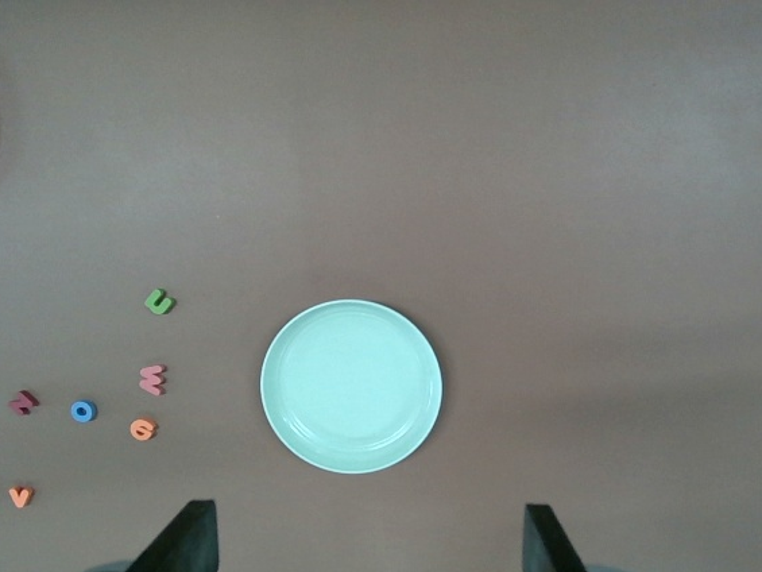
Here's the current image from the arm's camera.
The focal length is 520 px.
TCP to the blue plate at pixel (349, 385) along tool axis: 43 cm.
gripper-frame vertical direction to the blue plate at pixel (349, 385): Down.
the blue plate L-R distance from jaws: Left: 5 cm.
